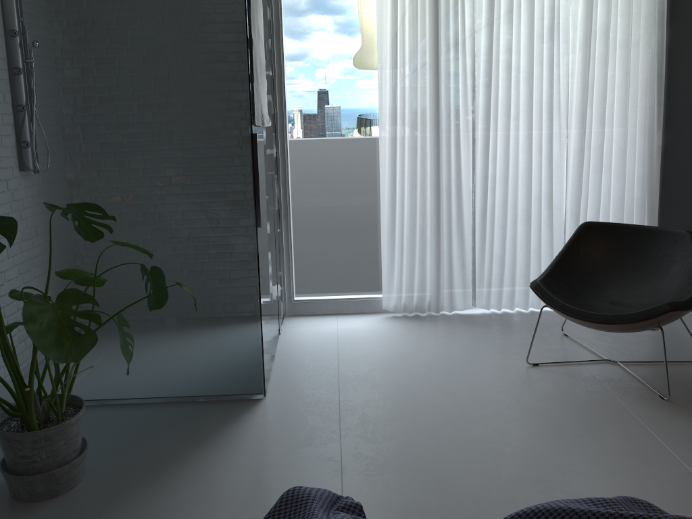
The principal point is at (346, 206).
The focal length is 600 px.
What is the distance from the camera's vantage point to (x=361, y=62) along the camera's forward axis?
389cm

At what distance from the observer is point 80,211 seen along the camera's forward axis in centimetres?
227

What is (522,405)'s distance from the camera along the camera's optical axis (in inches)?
108

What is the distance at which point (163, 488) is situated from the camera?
2197 mm

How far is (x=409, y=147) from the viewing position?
152 inches

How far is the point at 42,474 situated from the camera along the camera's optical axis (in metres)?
2.11

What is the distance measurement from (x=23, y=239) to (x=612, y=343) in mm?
3157

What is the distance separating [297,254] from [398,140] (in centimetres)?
103

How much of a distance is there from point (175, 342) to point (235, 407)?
16.5 inches

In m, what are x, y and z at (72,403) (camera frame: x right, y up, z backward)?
(-1.08, -0.78, -2.35)

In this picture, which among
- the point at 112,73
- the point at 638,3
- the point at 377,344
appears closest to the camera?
the point at 112,73

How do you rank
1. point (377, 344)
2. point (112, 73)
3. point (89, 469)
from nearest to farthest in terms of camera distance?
point (89, 469) → point (112, 73) → point (377, 344)

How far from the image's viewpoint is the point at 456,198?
3902mm

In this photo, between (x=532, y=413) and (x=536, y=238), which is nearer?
(x=532, y=413)

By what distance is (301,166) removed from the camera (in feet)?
13.1

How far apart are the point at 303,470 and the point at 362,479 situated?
0.23 meters

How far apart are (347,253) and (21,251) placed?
6.60 feet

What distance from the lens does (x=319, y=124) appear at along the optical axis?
12.9 feet

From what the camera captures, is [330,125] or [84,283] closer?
[84,283]

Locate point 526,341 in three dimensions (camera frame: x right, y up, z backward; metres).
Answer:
(1.06, -0.79, -3.50)

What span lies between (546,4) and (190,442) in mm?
3222

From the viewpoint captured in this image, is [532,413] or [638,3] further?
[638,3]

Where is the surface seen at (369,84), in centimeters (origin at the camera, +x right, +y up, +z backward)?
(15, 80, -391)
